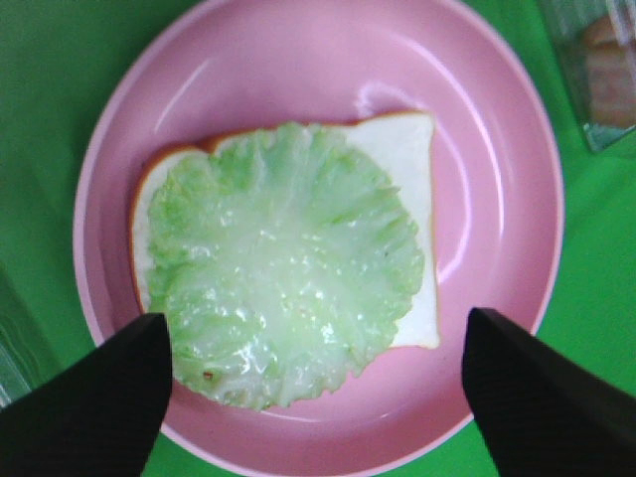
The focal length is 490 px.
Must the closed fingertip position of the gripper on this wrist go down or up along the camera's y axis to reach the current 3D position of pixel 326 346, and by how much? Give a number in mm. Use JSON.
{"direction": "down", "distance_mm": 24}

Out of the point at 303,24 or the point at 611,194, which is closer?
the point at 303,24

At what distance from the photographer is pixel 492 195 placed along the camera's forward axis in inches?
9.66

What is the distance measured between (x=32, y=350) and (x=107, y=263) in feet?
0.174

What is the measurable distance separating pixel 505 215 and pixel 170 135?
164 millimetres

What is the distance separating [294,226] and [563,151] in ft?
0.531

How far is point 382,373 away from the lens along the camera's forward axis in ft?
0.793

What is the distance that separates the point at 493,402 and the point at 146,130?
153 millimetres

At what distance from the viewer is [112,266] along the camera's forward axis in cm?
19.0

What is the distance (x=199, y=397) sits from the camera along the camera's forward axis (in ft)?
0.687

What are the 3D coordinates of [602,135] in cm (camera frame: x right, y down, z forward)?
(15.3, -4.3, 26.4)

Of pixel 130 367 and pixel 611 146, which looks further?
pixel 611 146

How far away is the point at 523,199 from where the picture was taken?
240 millimetres

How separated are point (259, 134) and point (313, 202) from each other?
0.113ft

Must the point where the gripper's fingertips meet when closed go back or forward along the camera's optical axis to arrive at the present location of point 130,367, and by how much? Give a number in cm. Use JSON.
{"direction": "back", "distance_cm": 2.5}

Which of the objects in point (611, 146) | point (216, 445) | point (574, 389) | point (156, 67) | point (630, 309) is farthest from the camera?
point (630, 309)

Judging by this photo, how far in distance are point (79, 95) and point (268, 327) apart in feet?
0.393

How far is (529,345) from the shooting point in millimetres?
98

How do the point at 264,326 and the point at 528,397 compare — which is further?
the point at 264,326

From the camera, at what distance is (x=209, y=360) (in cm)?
19.9

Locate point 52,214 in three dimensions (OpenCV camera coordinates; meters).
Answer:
(-0.106, -0.001, 0.198)

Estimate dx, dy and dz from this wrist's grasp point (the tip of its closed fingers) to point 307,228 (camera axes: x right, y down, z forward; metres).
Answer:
(-0.003, -0.027, 0.080)

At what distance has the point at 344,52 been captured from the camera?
0.213 metres

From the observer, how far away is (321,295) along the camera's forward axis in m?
0.208

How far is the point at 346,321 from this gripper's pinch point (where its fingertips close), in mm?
94

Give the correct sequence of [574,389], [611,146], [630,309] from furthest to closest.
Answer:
[630,309]
[611,146]
[574,389]

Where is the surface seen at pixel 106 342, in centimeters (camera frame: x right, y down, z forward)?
(-4.2, 2.5, 10.0)
